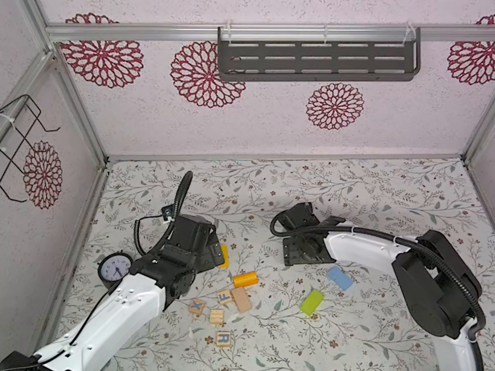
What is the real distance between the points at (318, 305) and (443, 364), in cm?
34.7
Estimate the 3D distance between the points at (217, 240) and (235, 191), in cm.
36.8
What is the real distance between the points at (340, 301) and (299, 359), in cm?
17.1
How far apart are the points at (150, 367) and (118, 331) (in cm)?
39.6
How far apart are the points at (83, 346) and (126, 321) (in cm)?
6.2
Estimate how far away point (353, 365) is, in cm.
84.2
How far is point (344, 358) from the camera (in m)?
0.853
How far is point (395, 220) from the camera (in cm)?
108.8
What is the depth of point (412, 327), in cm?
89.5
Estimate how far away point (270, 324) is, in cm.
89.9
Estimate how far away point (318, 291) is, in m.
0.949
